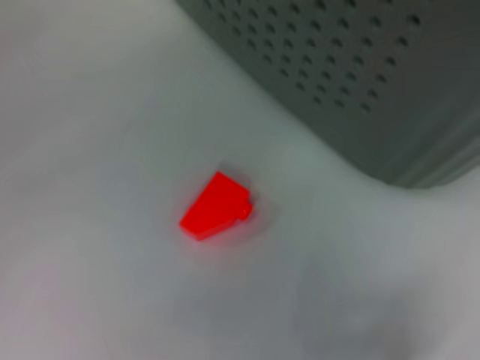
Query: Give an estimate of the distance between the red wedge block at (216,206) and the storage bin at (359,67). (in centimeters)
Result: Approximately 9.5 cm.
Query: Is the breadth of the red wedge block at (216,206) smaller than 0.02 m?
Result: no
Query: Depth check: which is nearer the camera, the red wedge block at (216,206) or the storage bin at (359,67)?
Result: The closer one is the storage bin.
